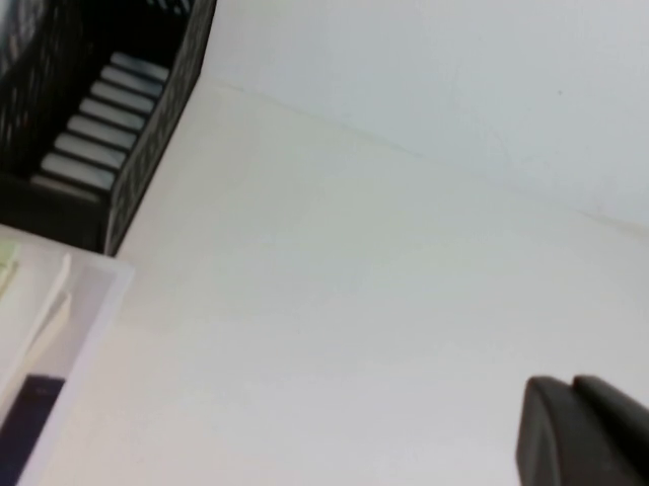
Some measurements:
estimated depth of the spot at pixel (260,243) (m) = 0.476
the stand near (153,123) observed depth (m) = 0.400
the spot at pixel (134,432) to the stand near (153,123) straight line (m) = 0.195
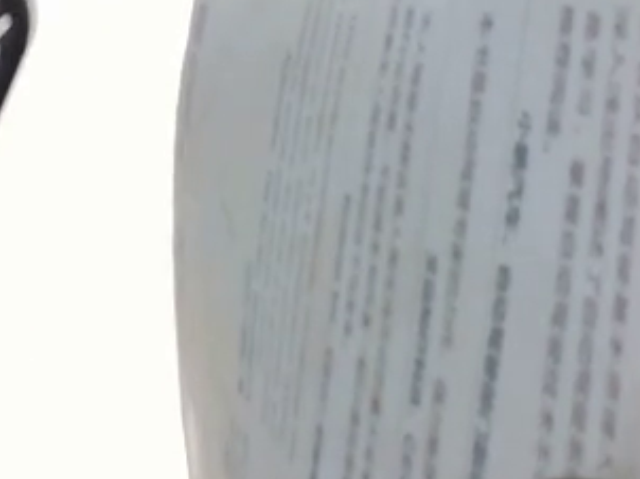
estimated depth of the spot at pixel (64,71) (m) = 0.766
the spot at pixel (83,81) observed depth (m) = 0.782
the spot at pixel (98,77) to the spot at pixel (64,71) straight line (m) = 0.028
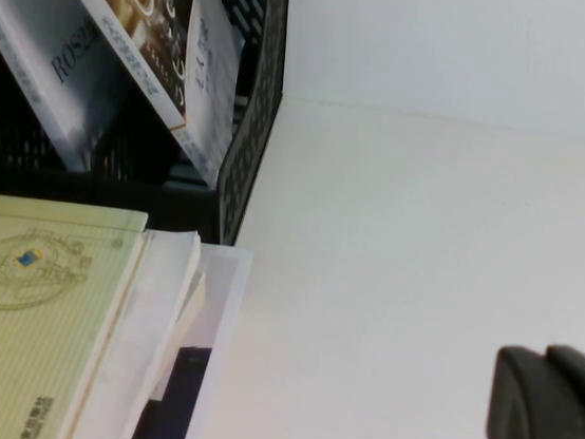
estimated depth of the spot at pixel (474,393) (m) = 0.423
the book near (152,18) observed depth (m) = 0.406
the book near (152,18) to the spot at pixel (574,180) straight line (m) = 0.404
